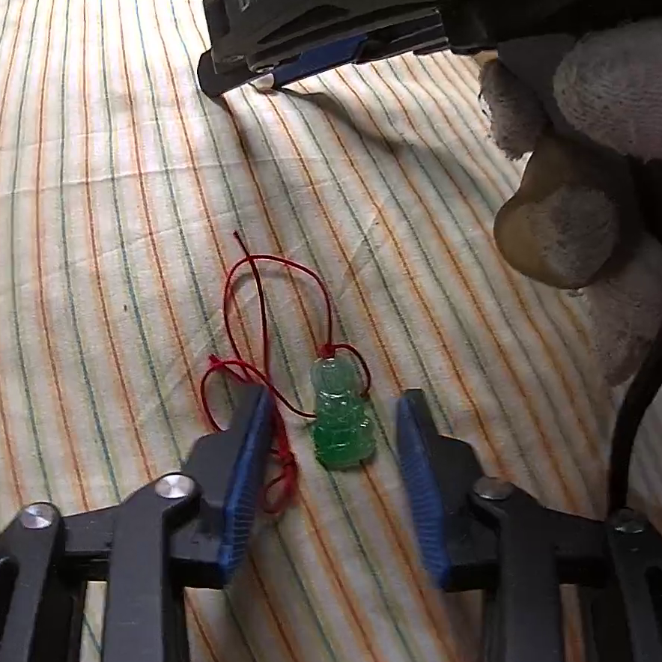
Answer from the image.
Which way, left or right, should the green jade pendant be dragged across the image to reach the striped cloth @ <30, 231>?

Left

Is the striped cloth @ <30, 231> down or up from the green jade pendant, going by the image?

Up

